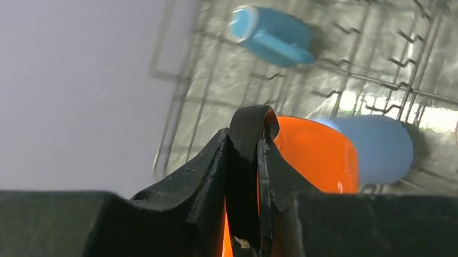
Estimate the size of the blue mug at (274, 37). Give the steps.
True size ≈ 12.1 cm
Edge pixels: (230, 21), (308, 49)
Apparent size = √((308 - 230)² + (49 - 21)²) = 83 px
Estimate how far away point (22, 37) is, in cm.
50.1
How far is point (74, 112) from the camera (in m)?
0.578
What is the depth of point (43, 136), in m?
0.546
